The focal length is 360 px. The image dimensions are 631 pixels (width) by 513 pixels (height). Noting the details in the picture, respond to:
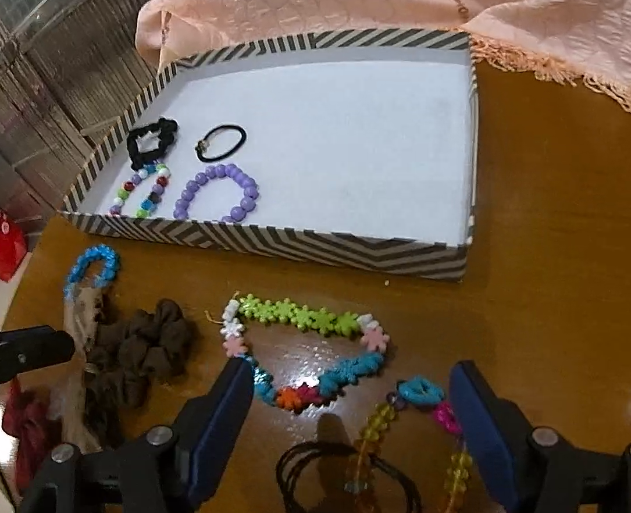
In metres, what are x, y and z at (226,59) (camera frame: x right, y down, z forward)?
(-0.102, -0.218, 0.344)

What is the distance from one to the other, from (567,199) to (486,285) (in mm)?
88

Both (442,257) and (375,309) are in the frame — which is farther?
(375,309)

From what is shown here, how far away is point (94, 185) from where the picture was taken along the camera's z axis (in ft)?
0.968

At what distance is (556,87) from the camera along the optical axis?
0.240 m

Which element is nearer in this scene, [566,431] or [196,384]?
[566,431]

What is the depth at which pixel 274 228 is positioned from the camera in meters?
0.176

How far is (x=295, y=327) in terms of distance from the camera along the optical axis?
0.186 m

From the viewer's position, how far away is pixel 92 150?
116.0 cm

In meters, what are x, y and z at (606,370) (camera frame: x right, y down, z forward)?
(0.142, 0.056, 0.125)

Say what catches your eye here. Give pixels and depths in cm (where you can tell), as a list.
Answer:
- striped tray (270, 245): 19.4 cm
- flower bead bracelet (306, 351)
- amber bead bracelet (410, 478)
- round wooden table (626, 281): 14.4 cm

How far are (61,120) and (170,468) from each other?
145.3 centimetres

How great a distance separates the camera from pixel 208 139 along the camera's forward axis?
29.9 cm

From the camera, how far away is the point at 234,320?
19.2 centimetres

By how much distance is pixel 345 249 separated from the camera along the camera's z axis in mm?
174

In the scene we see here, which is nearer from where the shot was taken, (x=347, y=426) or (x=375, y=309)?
(x=347, y=426)

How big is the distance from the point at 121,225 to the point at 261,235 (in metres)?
0.126

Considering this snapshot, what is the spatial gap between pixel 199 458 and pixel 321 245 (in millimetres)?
124
